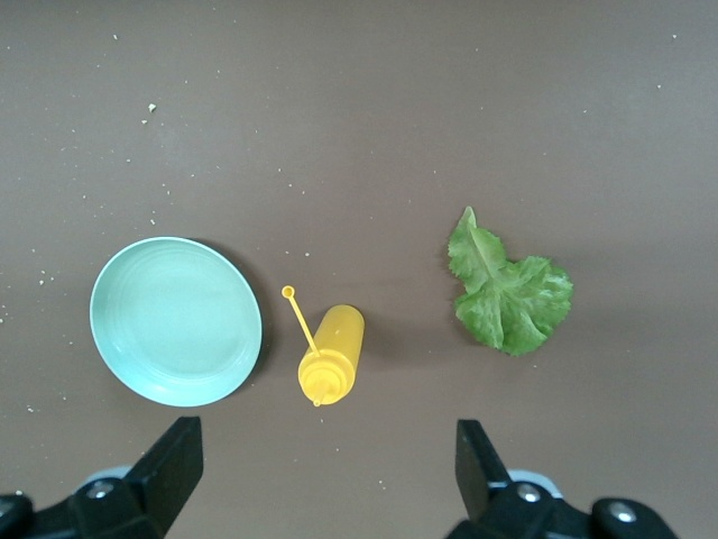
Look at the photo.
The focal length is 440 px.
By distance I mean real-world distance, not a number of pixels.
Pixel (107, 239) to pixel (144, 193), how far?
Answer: Approx. 72 mm.
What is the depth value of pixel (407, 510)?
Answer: Approx. 540 mm.
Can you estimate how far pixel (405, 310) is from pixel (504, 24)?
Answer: Approx. 308 mm.
